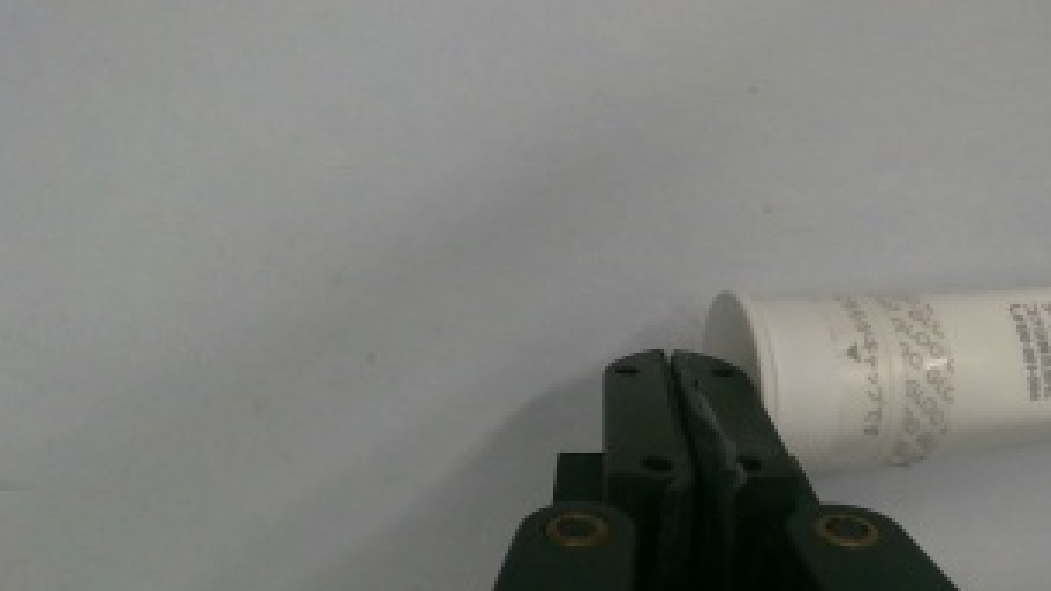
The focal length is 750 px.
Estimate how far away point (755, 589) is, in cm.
7.8
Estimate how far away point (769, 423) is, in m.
0.083
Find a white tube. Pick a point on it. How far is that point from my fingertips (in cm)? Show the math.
Where the fingertips would meet: pixel (682, 421), depth: about 11.2 cm
White tube: pixel (904, 378), depth: about 10.1 cm
Ahead = object depth - fingertip depth = 10.1 - 11.2 = -1.1 cm
Right of the fingertips: about 2.9 cm
Down from the fingertips: about -0.6 cm
Distance = sqrt(ahead^2 + right^2 + down^2) = sqrt((-1.1)^2 + 2.9^2 + (-0.6)^2) = 3.2 cm
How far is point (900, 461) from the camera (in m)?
0.108
